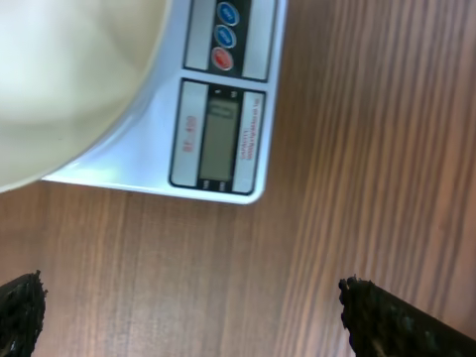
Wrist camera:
- whats the distance to the scale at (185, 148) from the gripper fingers
- Roughly 11.9 centimeters
- left or right of the jaws: the display
- Right
- Would the gripper still be short of the display after advancing 20 centimeters in the direction it points?
- No
